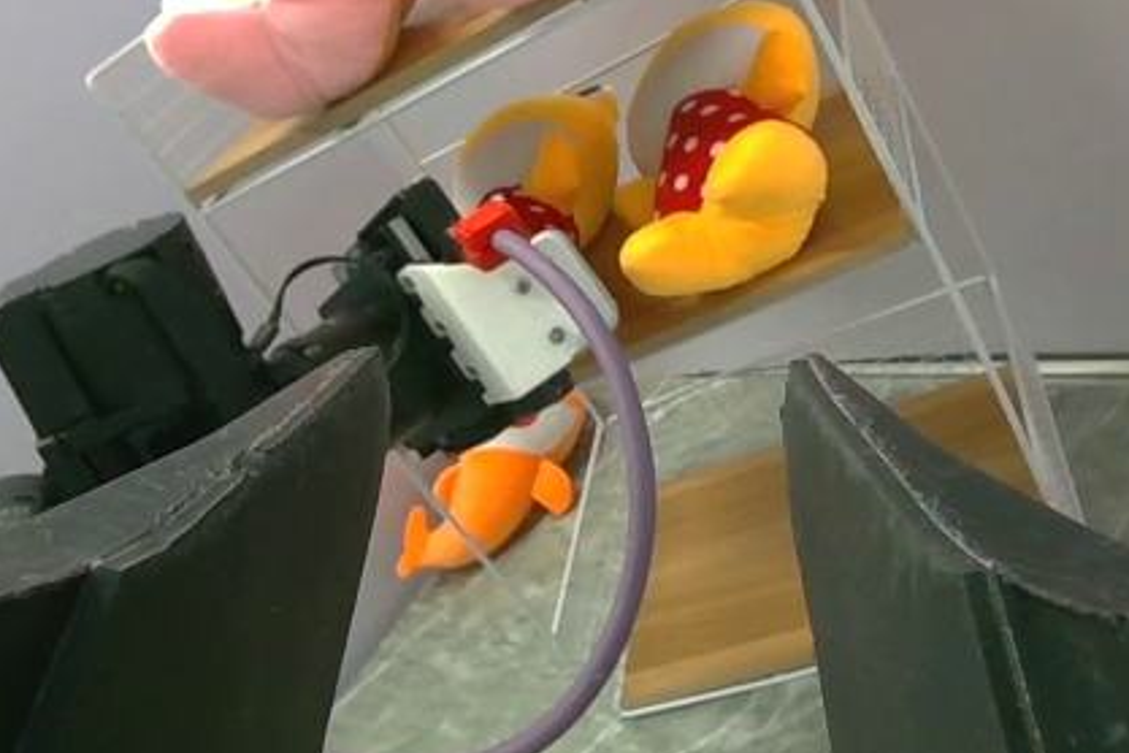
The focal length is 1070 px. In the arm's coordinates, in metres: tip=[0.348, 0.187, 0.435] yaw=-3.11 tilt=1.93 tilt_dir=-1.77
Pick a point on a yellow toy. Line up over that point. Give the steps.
Yellow toy: pixel (724, 204)
Going straight down, the gripper lands: below the image
Gap right in the image ≈ -0.010 m
Gap up in the image ≈ 0.284 m
Image right, in the arm's axes = (cos(yaw), sin(yaw)) = (cos(-3.11), sin(-3.11)) = (-1.000, -0.032)
Image up, in the arm's axes = (-sin(yaw), cos(yaw)) = (0.032, -1.000)
Move = gap right * image right + gap up * image up = -0.010 * (-1.000, -0.032) + 0.284 * (0.032, -1.000) = (0.019, -0.284) m
Goal = tip + move = (0.348, 0.187) + (0.019, -0.284) = (0.367, -0.097) m
Length of the move = sqrt(0.019^2 + (-0.284)^2) = 0.285 m
Lined up before moving (within 0.02 m)? 0.285 >= 0.02, so no
